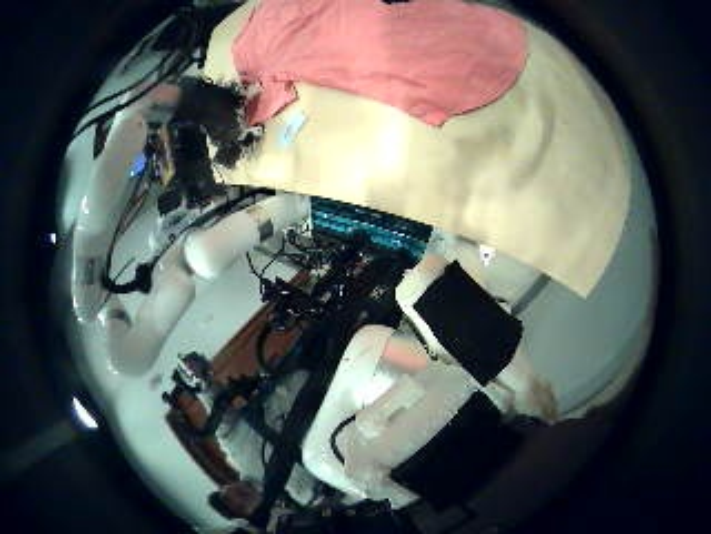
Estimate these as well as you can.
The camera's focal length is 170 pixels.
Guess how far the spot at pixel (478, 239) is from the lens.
24.8 cm
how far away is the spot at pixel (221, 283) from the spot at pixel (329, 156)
205.7 cm
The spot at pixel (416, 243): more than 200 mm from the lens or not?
yep
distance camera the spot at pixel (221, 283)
165.0 cm
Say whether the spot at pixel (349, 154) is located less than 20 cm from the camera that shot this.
nope
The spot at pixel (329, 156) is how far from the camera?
29.7 cm
